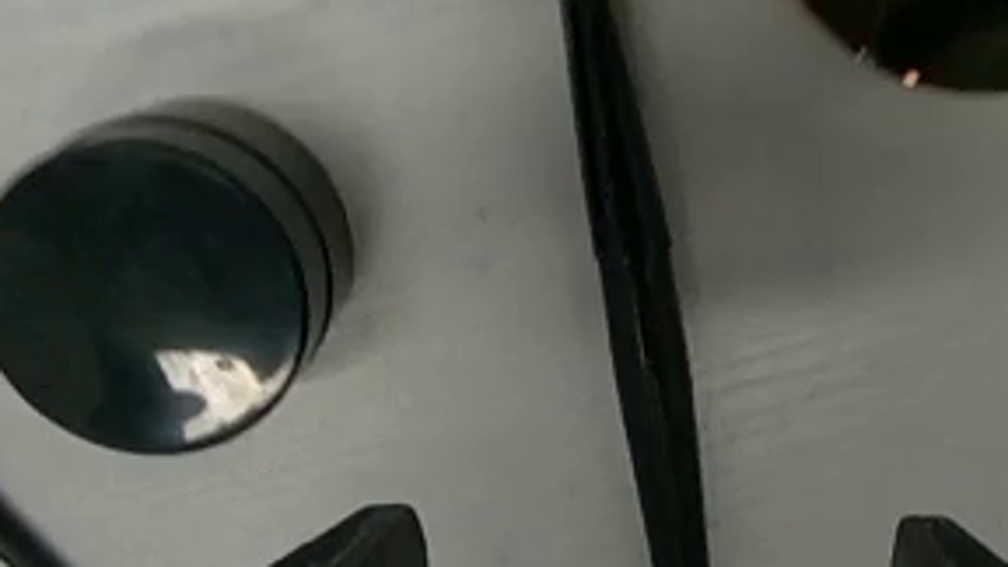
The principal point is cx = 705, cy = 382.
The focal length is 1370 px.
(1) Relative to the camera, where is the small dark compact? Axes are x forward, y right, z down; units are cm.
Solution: [18.9, -7.5, -1.6]
